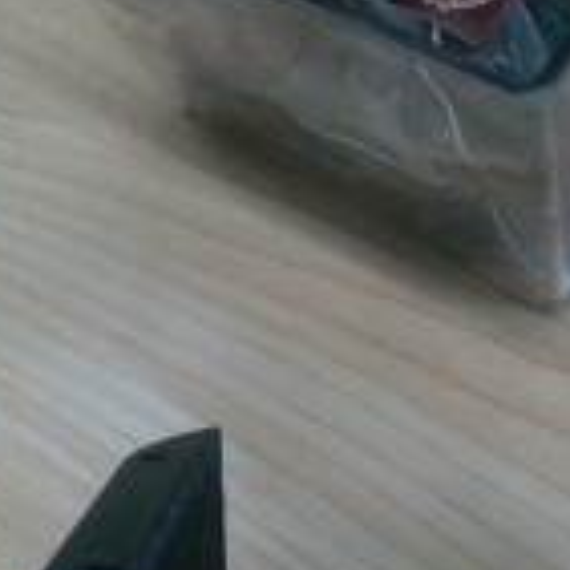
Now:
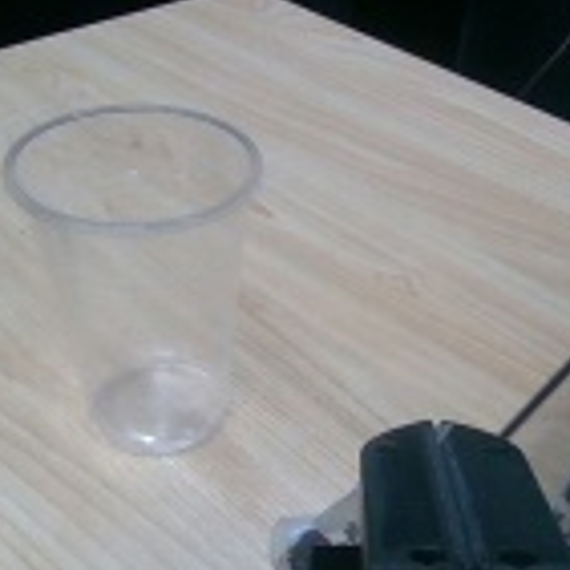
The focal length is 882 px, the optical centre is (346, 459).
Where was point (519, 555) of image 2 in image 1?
on the gripper
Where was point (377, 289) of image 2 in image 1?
out of view
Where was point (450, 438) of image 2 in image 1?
out of view
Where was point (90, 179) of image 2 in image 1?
out of view
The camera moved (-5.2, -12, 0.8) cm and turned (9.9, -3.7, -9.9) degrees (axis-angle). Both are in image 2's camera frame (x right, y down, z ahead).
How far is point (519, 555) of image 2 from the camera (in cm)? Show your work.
Match in image 1: it moves with the camera, so can't triangulate
Depth by eye ≈ 8.6 cm
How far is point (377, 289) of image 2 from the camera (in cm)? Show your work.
Match in image 1: out of view, so can't triangulate
Depth by eye ≈ 37.2 cm
